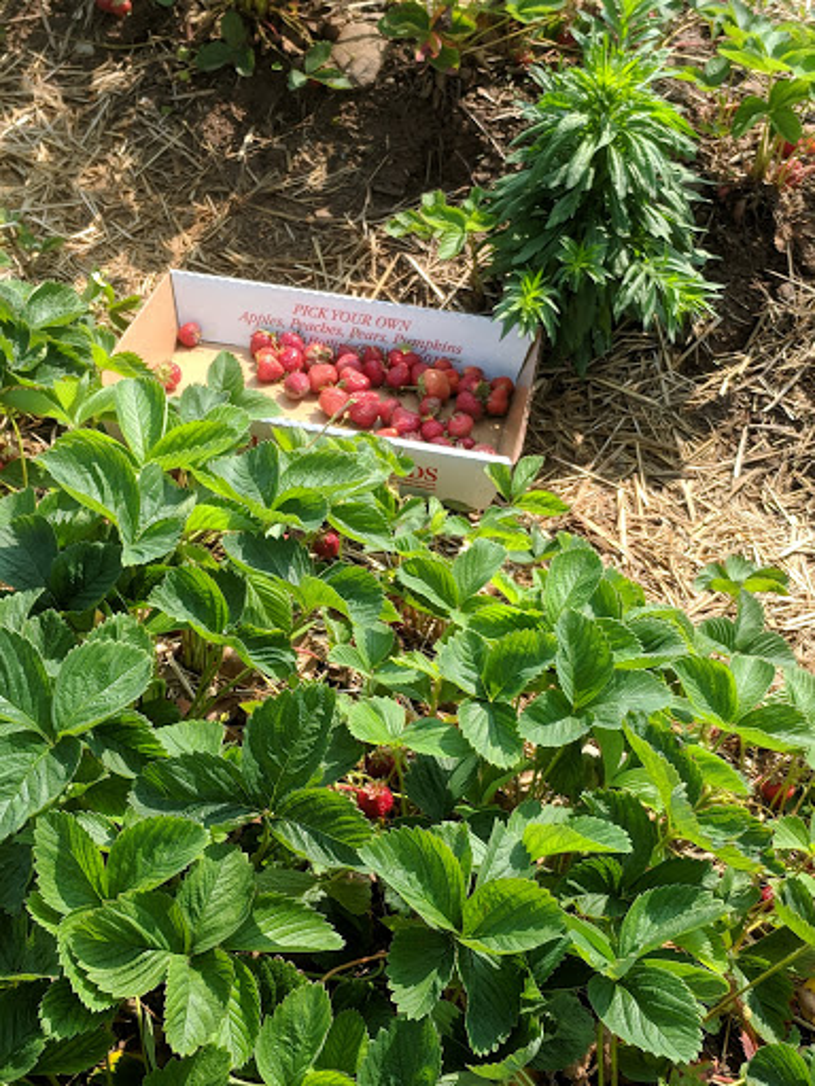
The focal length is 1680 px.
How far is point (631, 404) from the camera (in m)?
1.722
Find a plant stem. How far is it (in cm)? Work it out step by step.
Location: (754, 983)
Edge pixels: (703, 1019), (807, 944)
Apparent span = √((807 - 703)² + (1019 - 944)²) = 128 px
Physical span ≈ 8.5 cm
Depth = focal length × physical span / apparent span = 1680 × 8.5 / 128 = 111.6 cm
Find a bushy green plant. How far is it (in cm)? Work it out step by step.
Location: (599, 206)
Edge pixels: (582, 368), (608, 41)
Apparent span = √((608 - 582)² + (368 - 41)²) = 328 px
Physical span ≈ 31.3 cm
Depth = focal length × physical span / apparent span = 1680 × 31.3 / 328 = 160.3 cm
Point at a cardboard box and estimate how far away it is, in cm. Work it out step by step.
Location: (344, 327)
Edge pixels: (149, 298), (527, 416)
Apparent span = √((527 - 149)² + (416 - 298)²) = 396 px
Physical span ≈ 41.1 cm
Depth = focal length × physical span / apparent span = 1680 × 41.1 / 396 = 174.4 cm
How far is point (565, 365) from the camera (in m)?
1.734
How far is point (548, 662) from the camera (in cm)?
108.4
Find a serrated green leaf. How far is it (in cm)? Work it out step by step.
Location: (287, 741)
Edge pixels: (255, 798), (319, 686)
Apparent span = √((319 - 255)² + (798 - 686)²) = 129 px
Physical span ≈ 7.9 cm
Depth = focal length × physical span / apparent span = 1680 × 7.9 / 129 = 102.9 cm
